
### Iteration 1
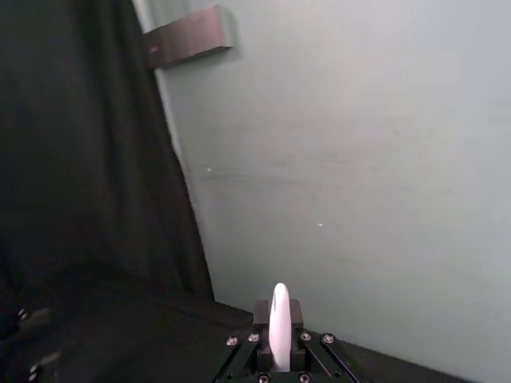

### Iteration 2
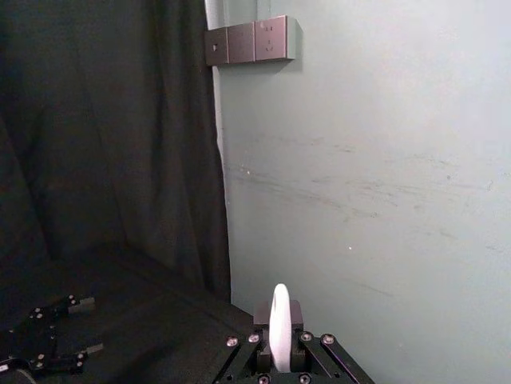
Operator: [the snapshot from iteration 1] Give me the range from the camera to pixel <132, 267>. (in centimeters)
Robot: around 95.9 cm
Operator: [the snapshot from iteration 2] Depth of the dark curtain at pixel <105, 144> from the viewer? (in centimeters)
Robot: around 82.8 cm
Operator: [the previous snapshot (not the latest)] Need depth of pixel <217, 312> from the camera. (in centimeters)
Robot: around 55.8 cm
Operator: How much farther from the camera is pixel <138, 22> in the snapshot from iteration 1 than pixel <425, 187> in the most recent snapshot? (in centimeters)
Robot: 19.6 cm
